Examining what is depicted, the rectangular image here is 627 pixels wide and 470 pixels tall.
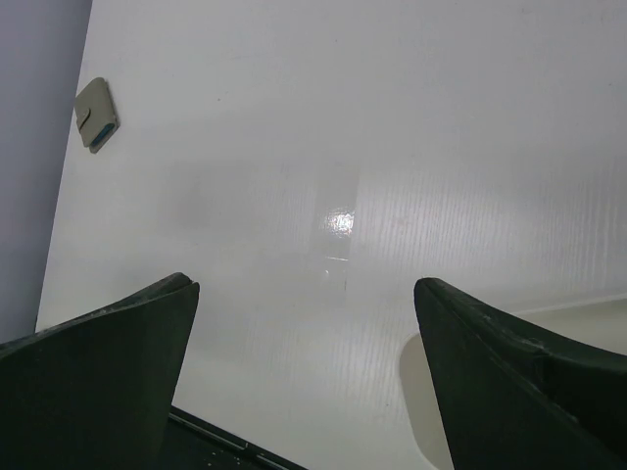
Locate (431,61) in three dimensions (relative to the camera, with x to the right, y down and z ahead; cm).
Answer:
(11.6, -17.2, 38.0)

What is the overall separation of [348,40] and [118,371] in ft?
1.393

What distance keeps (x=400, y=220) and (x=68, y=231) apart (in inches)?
21.52

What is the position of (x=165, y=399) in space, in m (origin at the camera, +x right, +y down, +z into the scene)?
(-0.045, 0.050, 0.120)

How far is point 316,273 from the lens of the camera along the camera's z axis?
41.2cm

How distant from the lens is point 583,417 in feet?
0.199

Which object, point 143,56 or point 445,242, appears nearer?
point 445,242

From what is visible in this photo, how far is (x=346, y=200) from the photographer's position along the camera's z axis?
15.93 inches

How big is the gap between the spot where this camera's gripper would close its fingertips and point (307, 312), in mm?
271

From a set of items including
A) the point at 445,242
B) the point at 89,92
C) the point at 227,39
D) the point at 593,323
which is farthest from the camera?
the point at 89,92

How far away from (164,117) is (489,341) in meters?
0.555

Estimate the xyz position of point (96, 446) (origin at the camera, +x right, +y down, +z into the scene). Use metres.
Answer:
(-0.046, 0.044, 0.082)

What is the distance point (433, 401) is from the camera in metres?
0.348

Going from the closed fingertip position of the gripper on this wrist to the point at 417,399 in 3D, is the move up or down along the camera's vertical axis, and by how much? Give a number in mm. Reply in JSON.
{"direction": "down", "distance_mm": 129}

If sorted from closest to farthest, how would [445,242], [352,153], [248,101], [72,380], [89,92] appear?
[72,380]
[445,242]
[352,153]
[248,101]
[89,92]

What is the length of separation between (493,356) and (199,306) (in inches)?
17.15

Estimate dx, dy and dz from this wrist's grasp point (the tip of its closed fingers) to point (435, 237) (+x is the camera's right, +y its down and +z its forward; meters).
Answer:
(0.116, -0.018, 0.212)

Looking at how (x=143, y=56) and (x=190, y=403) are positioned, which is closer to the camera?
(x=190, y=403)

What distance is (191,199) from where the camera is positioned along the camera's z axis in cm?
50.3

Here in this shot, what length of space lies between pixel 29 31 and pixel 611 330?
37.34 inches

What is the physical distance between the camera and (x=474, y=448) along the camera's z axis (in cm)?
9.9

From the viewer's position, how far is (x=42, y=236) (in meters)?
0.753

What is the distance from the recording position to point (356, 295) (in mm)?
390

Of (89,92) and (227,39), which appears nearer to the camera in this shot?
(227,39)

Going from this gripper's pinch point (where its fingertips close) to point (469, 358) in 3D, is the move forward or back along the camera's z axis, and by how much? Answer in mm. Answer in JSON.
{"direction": "back", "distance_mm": 48}

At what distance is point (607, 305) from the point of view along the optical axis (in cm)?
29.8

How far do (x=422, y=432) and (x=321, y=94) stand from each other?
35.4 cm
